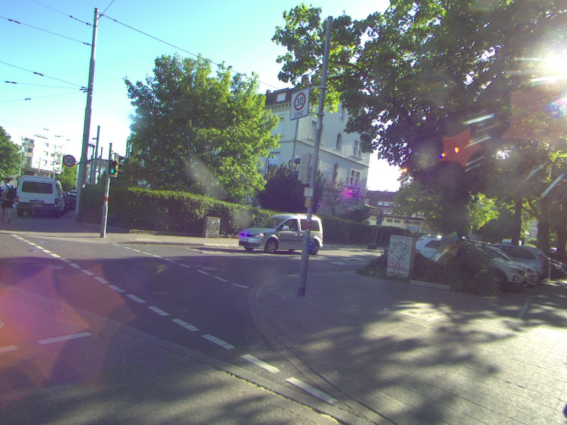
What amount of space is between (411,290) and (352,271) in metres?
3.70

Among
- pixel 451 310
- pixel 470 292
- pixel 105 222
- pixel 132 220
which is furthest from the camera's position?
pixel 132 220

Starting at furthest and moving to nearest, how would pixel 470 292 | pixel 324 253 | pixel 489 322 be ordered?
pixel 324 253
pixel 470 292
pixel 489 322

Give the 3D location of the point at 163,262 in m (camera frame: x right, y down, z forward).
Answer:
(-3.25, 1.31, 9.40)

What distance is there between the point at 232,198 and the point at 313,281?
41.7ft

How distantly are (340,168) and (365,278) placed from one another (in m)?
30.6

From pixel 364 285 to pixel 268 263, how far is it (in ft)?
11.5

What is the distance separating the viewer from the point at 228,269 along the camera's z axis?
9.71 metres

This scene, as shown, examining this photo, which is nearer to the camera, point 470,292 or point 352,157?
point 470,292

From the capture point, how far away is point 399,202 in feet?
154

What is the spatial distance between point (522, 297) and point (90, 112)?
20401 mm

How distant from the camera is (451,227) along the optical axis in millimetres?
10906

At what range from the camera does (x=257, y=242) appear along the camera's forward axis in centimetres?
1479

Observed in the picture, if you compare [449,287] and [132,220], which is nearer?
[449,287]

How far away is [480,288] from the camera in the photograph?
10.1 m

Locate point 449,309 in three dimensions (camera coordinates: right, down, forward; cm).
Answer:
(365, 205, 766)

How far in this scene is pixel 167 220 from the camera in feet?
54.7

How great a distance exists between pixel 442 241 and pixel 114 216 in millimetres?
13327

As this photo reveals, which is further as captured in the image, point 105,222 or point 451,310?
point 105,222

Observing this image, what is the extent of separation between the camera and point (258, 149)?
22338mm

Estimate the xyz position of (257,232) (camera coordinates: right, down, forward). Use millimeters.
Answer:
(-1146, 853, 15041)

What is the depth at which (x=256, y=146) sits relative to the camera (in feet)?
71.2

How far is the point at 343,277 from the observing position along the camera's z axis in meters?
11.0
